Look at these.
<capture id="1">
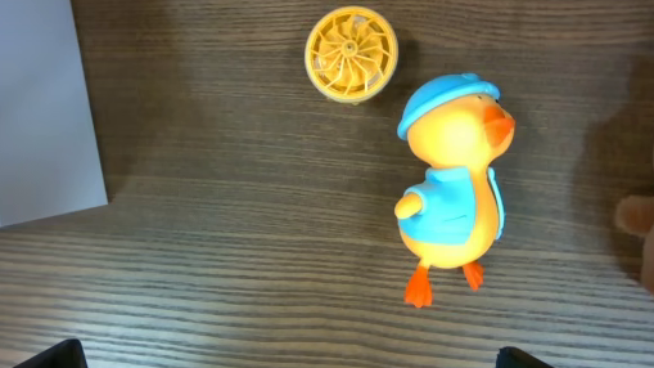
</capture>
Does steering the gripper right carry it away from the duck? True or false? false
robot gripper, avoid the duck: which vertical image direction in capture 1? down
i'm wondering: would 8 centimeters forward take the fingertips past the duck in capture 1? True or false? false
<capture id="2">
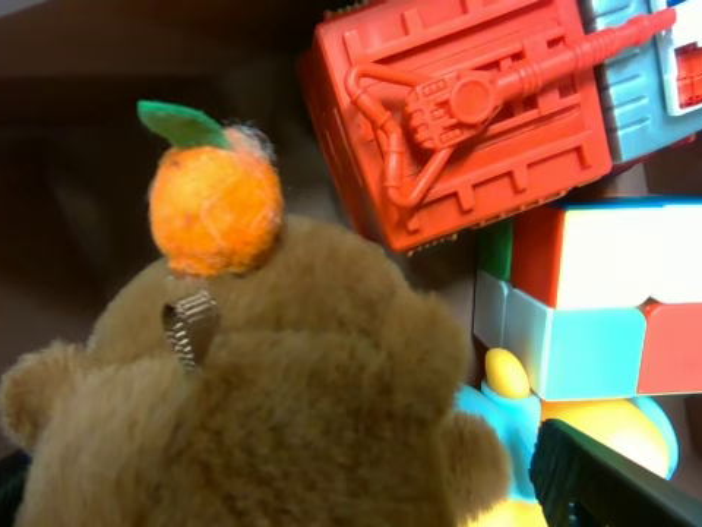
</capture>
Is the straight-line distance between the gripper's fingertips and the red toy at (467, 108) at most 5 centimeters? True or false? false
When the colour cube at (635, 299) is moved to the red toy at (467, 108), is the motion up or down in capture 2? up
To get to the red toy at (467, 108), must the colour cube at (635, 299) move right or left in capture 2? left
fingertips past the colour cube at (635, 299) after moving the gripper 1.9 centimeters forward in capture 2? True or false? false
